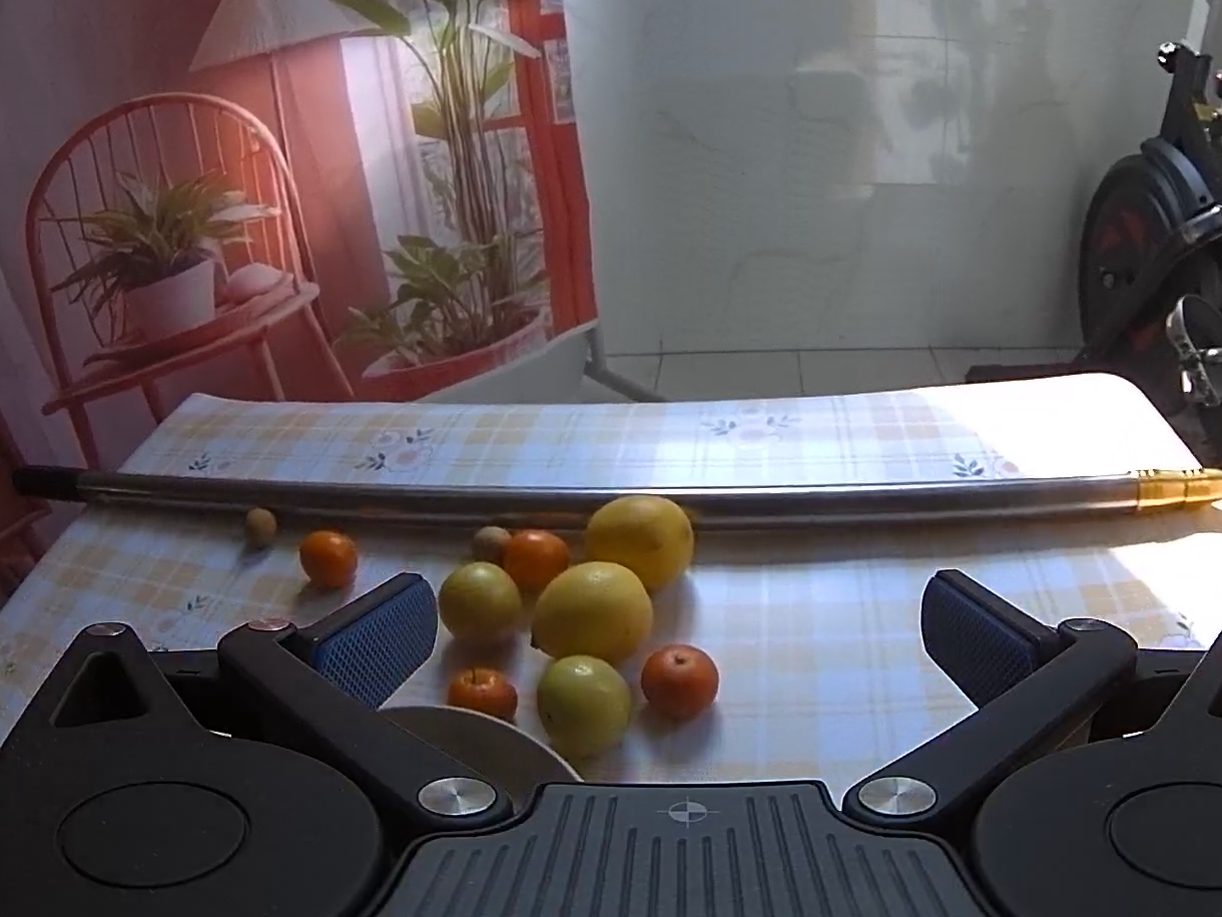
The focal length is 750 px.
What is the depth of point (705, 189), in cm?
144.9
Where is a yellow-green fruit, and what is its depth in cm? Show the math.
Position in the image: (593, 608)
Edge pixels: (535, 605), (652, 617)
Size in the image = √((652 − 535)² + (617 − 605)²) = 118 px
Actual size ≈ 6.0 cm
Distance from the camera = focal length × actual size / size in the image = 750 × 6.0 / 118 = 38.1 cm
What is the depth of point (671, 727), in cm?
34.8
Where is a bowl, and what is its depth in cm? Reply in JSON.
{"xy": [488, 744], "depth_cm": 32.0}
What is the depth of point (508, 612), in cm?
38.5
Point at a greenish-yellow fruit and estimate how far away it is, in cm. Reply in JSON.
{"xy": [582, 699], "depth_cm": 32.0}
